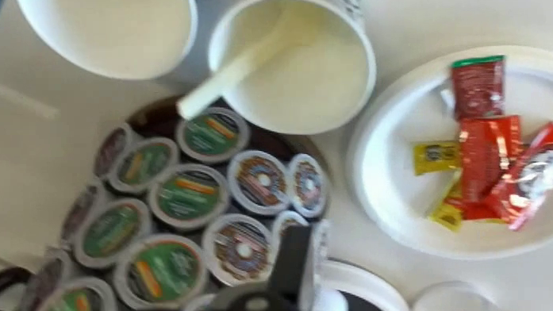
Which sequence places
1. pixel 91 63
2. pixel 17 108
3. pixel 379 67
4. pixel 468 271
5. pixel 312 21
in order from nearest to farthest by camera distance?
pixel 91 63 < pixel 312 21 < pixel 379 67 < pixel 17 108 < pixel 468 271

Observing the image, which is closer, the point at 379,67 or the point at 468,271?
the point at 379,67

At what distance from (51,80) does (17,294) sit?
0.751ft

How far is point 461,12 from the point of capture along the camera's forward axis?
38.4cm

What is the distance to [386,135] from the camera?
0.457 meters

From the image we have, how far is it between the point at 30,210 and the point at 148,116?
0.202 metres

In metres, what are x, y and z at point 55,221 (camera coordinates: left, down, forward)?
(0.212, 0.065, 0.600)

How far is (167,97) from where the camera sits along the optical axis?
0.475m

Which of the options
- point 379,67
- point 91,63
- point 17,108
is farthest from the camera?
point 17,108

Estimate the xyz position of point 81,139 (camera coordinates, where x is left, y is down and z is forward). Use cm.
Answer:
(16.3, -1.3, 52.2)

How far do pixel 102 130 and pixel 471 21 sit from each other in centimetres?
31.0

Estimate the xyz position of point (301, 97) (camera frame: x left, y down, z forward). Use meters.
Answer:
(-0.015, -0.035, 0.350)

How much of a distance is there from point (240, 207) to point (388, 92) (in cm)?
13.8

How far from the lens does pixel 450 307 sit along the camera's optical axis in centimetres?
60.3

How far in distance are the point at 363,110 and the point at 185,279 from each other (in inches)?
7.66

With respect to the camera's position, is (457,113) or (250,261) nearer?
(250,261)

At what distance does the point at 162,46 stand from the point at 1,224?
14.43 inches

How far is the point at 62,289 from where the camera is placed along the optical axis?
344 mm

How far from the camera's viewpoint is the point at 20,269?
1.924 feet

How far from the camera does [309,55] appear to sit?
1.206 feet

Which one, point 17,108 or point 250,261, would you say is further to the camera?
point 17,108

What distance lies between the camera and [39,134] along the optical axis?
0.526 metres

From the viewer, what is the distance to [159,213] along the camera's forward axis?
1.228 ft
